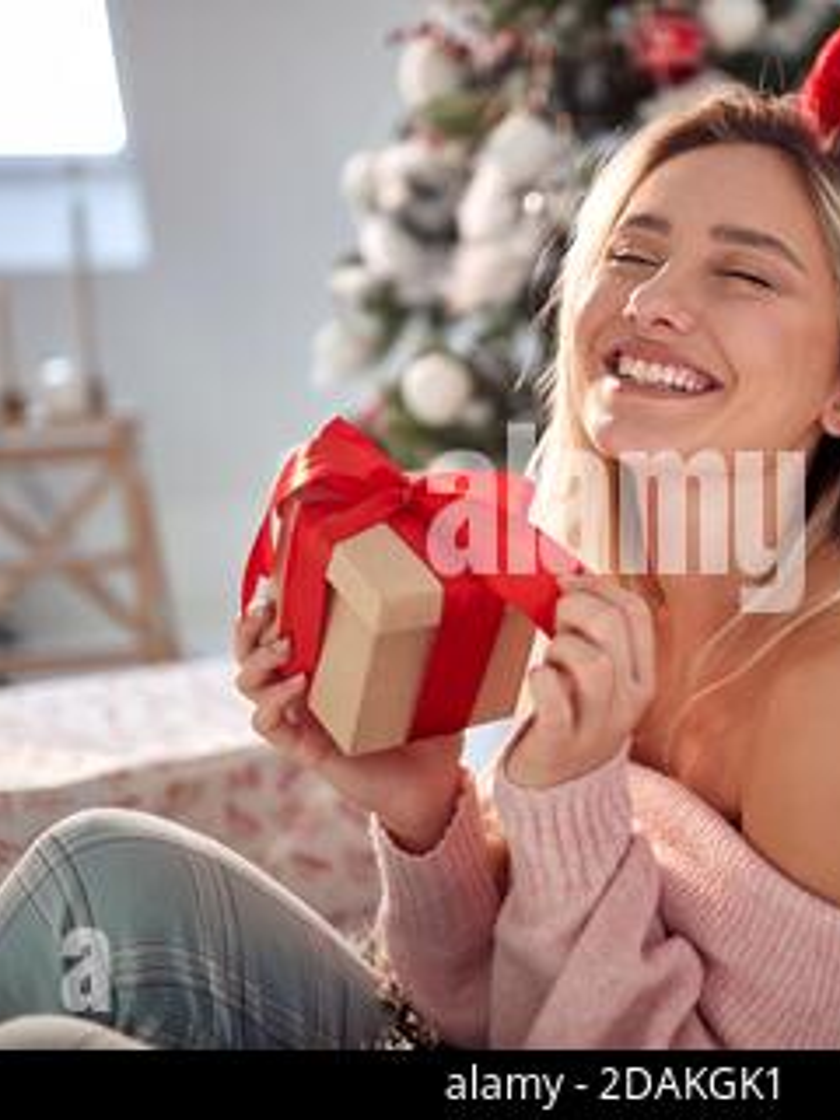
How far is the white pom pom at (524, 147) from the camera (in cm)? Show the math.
Endpoints: (493, 129), (555, 168)
Real size ≈ 9.8 cm
Apparent size = √((555 - 493)² + (168 - 129)²) = 73 px
Focal length ≈ 1520 px
Depth = focal length · real size / apparent size = 1520 · 9.8 / 73 = 204.1 cm
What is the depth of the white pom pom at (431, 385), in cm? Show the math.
Endpoints: (436, 351), (436, 427)
Real size ≈ 10.6 cm
Apparent size = 427 - 351 = 76 px
Depth = focal length · real size / apparent size = 1520 · 10.6 / 76 = 212.0 cm
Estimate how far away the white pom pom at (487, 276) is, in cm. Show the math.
Endpoints: (446, 277), (528, 276)
Real size ≈ 11.3 cm
Apparent size = √((528 - 446)² + (277 - 276)²) = 82 px
Depth = focal length · real size / apparent size = 1520 · 11.3 / 82 = 209.5 cm
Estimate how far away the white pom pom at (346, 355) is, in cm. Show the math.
Endpoints: (340, 317), (340, 384)
Real size ≈ 10.8 cm
Apparent size = 384 - 317 = 67 px
Depth = focal length · real size / apparent size = 1520 · 10.8 / 67 = 245.0 cm
